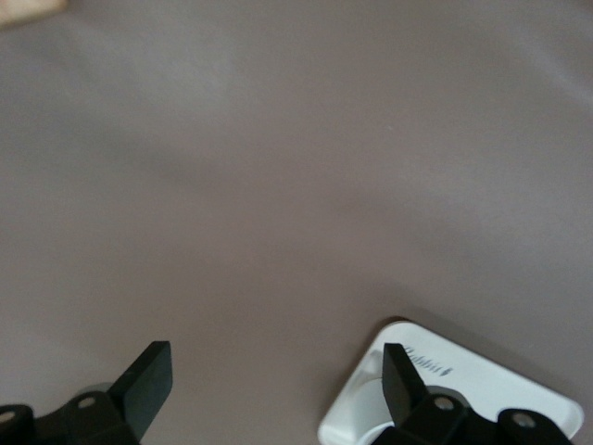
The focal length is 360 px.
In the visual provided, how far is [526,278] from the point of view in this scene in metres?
0.442

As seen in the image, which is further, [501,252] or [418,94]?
[501,252]

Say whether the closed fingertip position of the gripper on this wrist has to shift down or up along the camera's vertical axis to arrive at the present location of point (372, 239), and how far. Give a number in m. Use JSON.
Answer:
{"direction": "up", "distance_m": 0.046}

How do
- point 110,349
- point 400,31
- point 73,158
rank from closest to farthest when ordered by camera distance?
point 400,31 → point 73,158 → point 110,349

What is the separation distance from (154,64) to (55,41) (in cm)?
11.2

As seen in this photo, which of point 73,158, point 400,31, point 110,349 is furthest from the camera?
point 110,349

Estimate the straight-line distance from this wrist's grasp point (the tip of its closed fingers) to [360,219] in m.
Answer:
0.290

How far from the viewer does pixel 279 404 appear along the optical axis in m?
0.494

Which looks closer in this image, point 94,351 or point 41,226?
point 41,226

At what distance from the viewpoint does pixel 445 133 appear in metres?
0.407

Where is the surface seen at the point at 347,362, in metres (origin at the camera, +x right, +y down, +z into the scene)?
(0.065, 0.182, 0.477)

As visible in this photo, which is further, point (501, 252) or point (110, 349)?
point (110, 349)

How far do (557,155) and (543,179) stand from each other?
0.030 m

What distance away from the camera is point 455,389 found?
1.568 feet

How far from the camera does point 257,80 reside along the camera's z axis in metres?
0.400

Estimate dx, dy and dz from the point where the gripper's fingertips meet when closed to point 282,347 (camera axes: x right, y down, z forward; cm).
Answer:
(-1.3, 9.7, 31.0)

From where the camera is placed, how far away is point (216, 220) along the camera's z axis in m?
0.437

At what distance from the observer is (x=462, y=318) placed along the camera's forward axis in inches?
17.99

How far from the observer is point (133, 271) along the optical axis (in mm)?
455

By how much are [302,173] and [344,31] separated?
160 millimetres

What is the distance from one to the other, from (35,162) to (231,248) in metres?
0.255

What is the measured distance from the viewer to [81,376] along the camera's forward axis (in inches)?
19.39

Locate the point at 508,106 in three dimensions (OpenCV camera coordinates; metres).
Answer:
(0.233, -0.134, 0.398)

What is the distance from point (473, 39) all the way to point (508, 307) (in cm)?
32.1

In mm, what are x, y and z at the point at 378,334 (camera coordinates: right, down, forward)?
(101, 138, 460)

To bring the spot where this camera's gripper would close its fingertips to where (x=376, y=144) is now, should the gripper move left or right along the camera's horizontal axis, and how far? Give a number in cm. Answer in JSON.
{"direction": "right", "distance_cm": 9.9}

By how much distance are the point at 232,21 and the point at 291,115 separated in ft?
0.384
